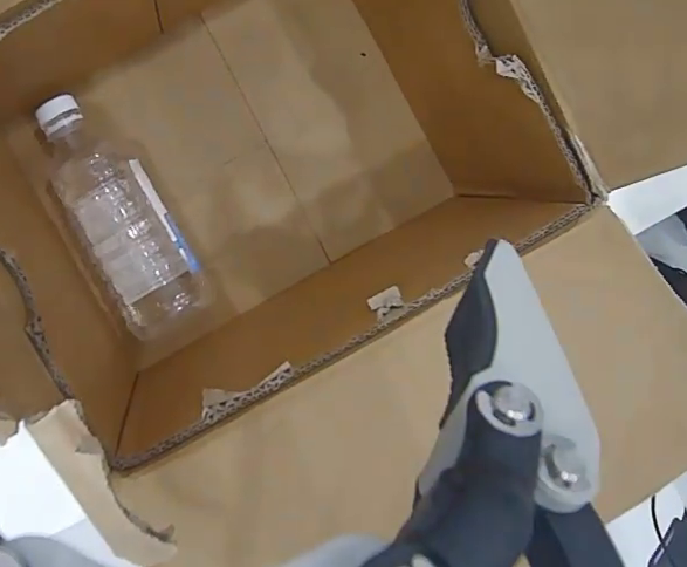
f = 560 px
The 3D distance between the point at (500, 73) and the open cardboard box at pixel (435, 42) comes to 7 cm.
As far as I can tell, the open cardboard box at pixel (435, 42) is 36 cm from the camera.
The distance between the lens and the point at (265, 498) is 28 cm.
